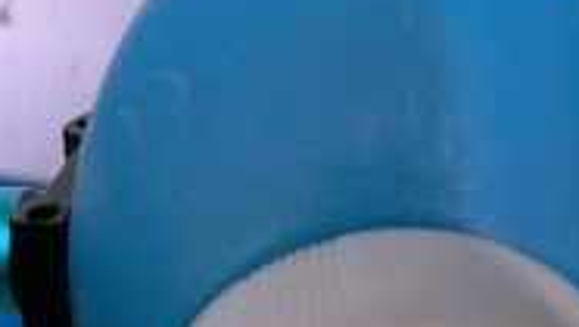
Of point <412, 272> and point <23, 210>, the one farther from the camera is point <23, 210>.
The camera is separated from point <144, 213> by 8.2 centimeters.
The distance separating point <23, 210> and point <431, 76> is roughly 6.0 centimeters.
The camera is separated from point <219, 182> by 7.9 centimeters.
